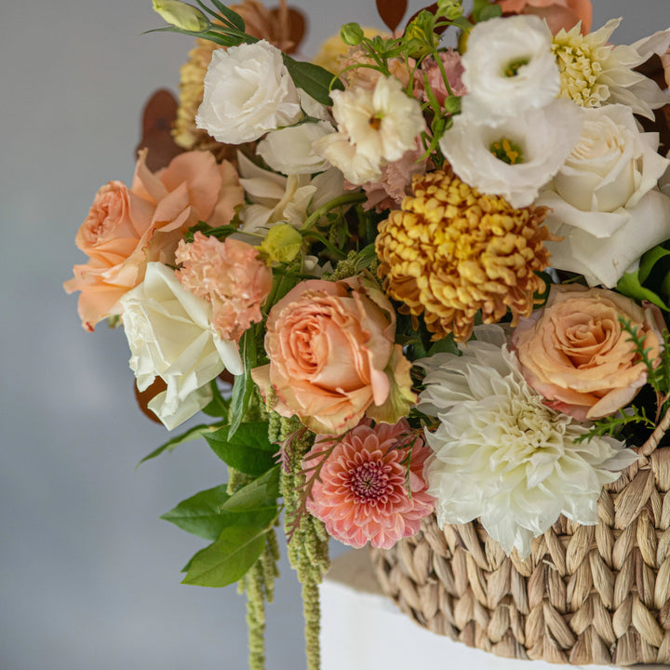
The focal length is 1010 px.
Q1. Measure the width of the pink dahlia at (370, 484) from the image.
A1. about 3.1 inches

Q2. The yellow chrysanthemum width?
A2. about 3.4 inches

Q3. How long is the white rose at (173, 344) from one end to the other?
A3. about 3.5 inches

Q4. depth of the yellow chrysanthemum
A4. about 20.0 inches

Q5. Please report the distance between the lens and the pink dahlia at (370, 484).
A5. about 22.6 inches

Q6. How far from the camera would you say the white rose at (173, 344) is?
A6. about 23.2 inches

